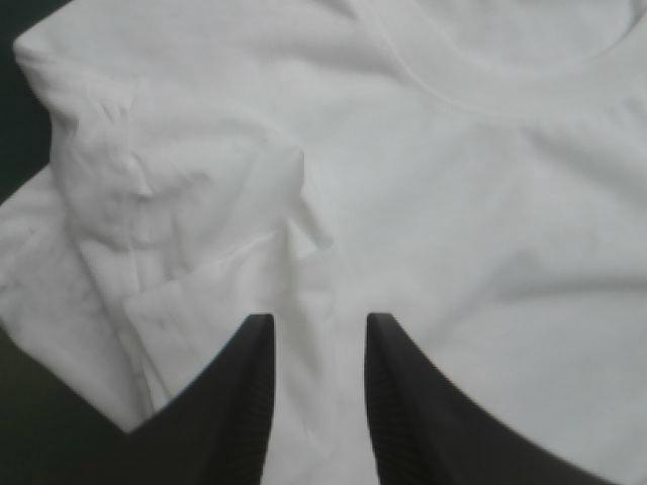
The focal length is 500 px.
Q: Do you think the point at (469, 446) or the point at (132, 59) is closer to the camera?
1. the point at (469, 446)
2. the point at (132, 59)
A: 1.
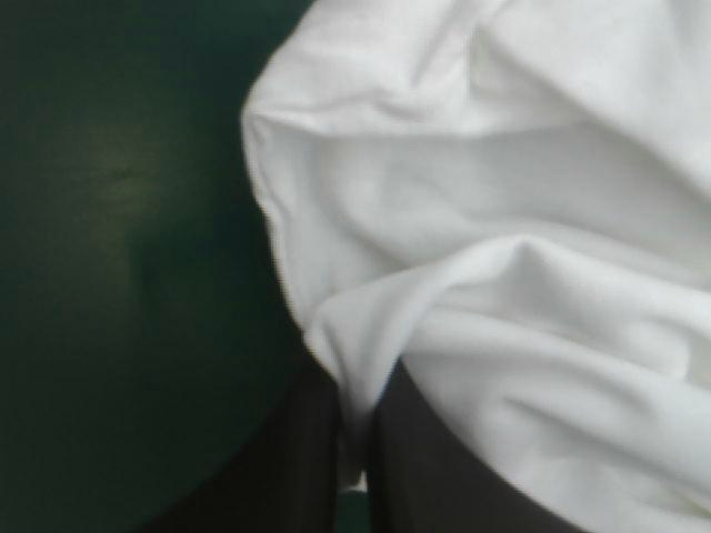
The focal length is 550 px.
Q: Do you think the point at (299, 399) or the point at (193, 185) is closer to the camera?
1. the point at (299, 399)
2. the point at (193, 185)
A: 1.
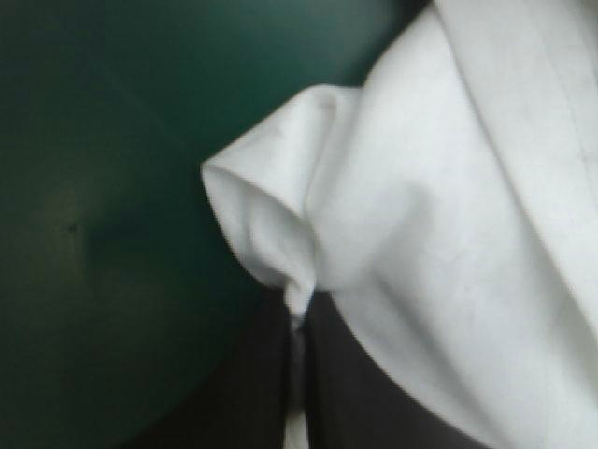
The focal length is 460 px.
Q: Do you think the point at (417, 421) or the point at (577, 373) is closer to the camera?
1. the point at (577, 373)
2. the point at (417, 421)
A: 2.
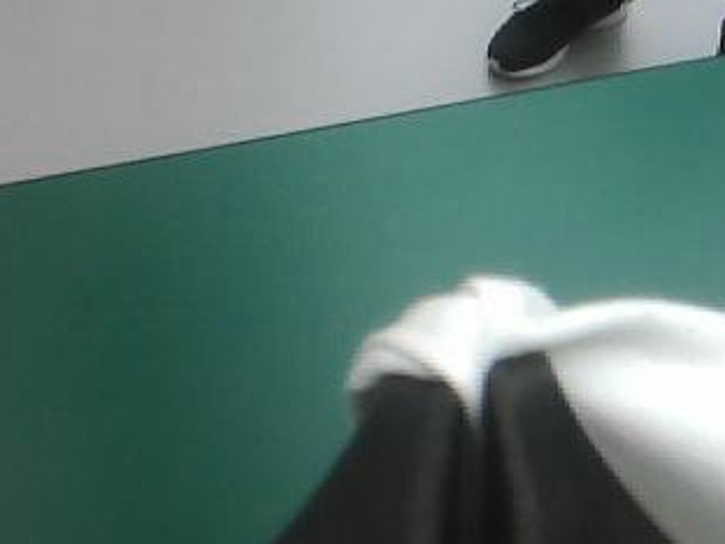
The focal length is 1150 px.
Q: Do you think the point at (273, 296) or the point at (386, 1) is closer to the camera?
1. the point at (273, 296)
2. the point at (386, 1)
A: 1.
